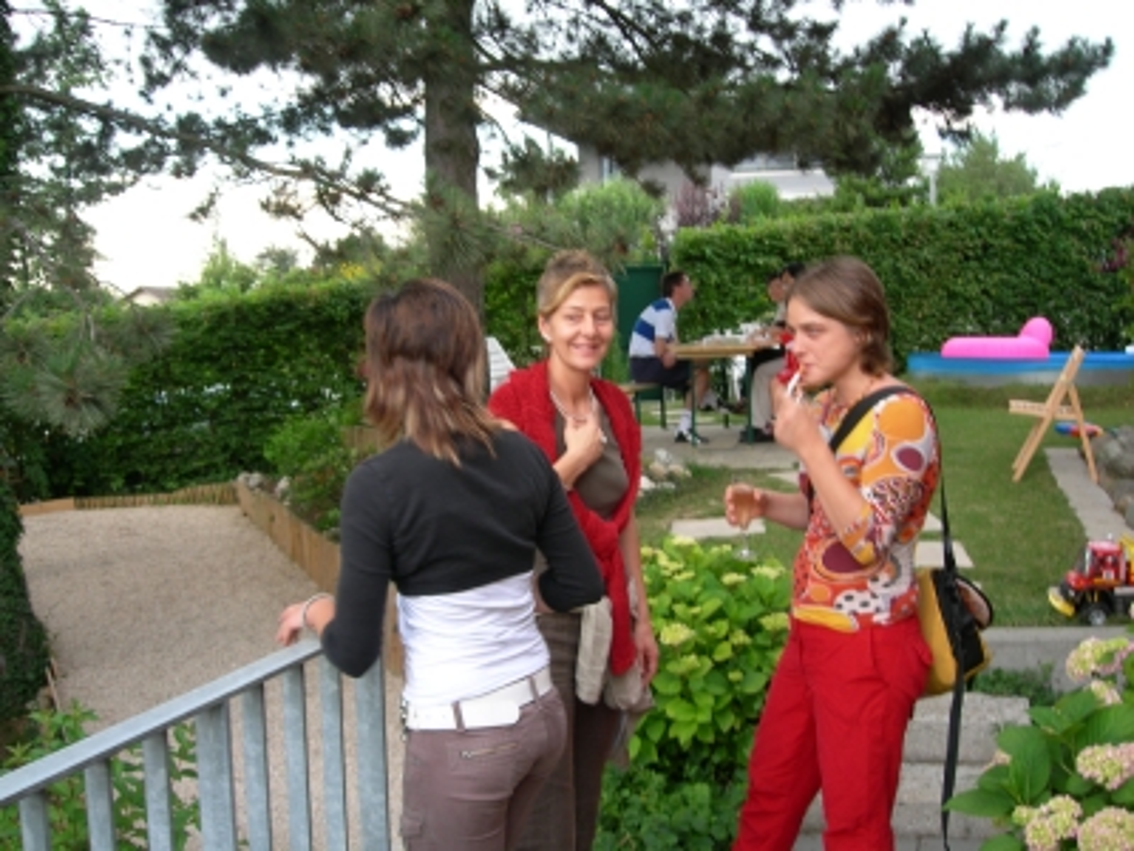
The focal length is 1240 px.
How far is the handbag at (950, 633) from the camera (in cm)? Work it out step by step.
Edge pixels: (950, 555), (961, 691)
Physical size: about 25.2 cm
Apparent size = sqrt((961 - 950)^2 + (691 - 555)^2) = 136 px
Distance from the camera = focal length * physical size / apparent size = 1240 * 25.2 / 136 = 229.8 cm
